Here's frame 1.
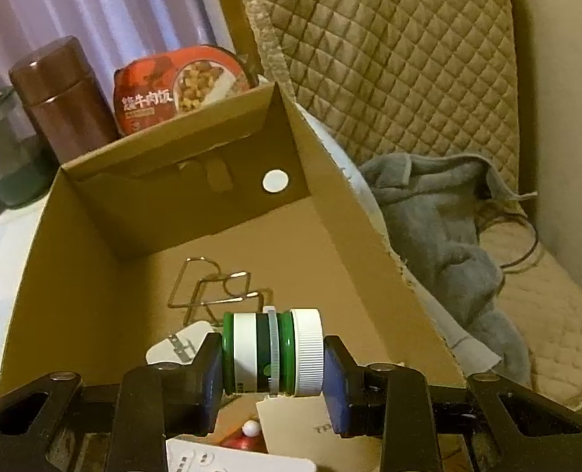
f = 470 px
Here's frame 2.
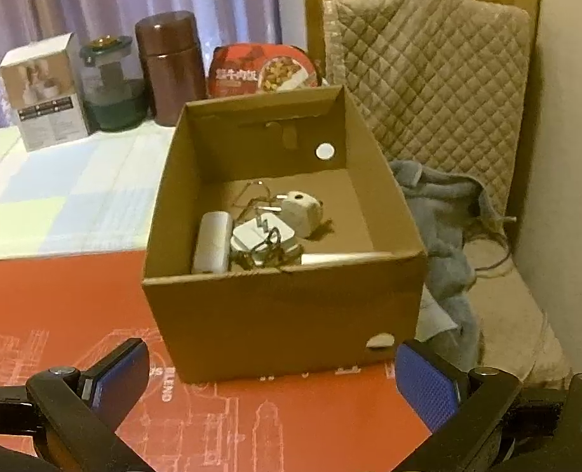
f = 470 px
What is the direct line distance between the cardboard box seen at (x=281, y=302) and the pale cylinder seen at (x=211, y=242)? 0.217m.
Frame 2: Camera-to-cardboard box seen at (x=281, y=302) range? 0.363m.
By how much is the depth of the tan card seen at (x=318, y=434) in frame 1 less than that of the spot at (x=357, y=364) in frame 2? 0.173m.
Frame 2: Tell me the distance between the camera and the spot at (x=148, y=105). 0.867m.
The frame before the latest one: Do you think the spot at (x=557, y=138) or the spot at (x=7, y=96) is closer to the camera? The spot at (x=7, y=96).
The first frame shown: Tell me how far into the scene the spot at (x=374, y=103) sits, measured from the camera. 0.707m.
